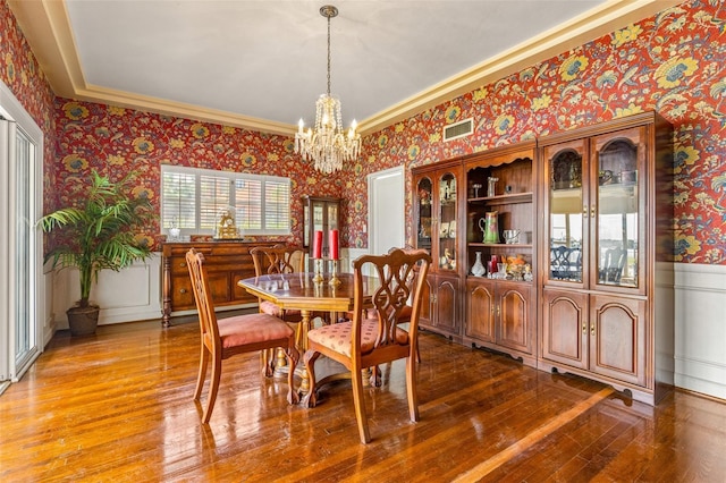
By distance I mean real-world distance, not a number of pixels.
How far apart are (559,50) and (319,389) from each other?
11.7 ft

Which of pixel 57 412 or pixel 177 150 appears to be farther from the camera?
pixel 177 150

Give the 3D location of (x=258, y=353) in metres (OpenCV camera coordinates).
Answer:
(-1.01, 1.08, 3.40)

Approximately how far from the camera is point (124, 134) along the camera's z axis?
15.1 ft

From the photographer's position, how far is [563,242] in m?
2.92

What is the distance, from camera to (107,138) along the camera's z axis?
4.49 metres

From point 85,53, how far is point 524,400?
4852 millimetres

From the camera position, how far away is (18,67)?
279cm

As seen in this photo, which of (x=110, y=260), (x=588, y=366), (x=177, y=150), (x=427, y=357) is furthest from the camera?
(x=177, y=150)

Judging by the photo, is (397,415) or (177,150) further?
(177,150)

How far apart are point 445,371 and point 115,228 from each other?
13.2ft

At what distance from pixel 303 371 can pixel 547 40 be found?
346 centimetres

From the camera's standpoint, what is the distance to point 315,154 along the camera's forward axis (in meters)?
3.01

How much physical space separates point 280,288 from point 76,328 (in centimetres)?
307

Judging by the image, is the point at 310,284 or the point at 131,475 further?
the point at 310,284

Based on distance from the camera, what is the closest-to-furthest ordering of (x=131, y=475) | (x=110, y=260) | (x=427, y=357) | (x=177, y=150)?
(x=131, y=475) < (x=427, y=357) < (x=110, y=260) < (x=177, y=150)

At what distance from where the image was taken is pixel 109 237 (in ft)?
13.7

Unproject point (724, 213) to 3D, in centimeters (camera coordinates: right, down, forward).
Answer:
(248, -19, 242)

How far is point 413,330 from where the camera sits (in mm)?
2197

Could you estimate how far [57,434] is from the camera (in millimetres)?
1971

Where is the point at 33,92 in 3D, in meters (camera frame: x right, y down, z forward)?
(-3.01, -1.36, 3.22)

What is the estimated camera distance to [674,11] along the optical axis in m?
2.61

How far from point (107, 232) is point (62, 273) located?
0.70 m
